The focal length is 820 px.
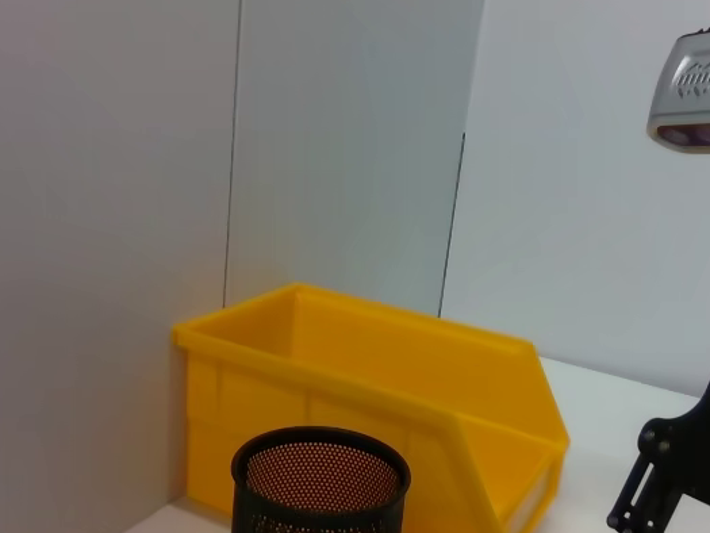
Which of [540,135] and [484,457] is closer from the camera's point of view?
[484,457]

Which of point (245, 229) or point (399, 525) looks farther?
point (245, 229)

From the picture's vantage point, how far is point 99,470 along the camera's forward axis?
455mm

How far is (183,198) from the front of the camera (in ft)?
1.541

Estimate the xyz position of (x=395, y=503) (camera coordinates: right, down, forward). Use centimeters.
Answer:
(1.8, 10.3, 35.6)

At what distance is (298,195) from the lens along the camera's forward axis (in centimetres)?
58.2

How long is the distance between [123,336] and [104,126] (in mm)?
115

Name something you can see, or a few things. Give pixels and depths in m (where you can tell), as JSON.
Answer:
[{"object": "black mesh pen holder", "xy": [318, 524]}, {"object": "yellow trash can", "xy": [395, 402], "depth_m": 0.426}]

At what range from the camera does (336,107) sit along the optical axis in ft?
1.984

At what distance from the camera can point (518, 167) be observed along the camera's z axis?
841mm

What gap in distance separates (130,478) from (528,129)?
1.740 ft

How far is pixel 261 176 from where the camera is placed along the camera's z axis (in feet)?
1.759

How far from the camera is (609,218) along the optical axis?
0.818m

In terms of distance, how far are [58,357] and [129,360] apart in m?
0.052

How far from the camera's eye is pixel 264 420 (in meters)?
0.473

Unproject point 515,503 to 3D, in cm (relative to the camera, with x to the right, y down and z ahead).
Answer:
(8.8, 13.1, 45.0)

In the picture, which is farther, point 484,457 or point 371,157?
point 371,157

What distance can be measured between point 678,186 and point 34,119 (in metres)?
0.614
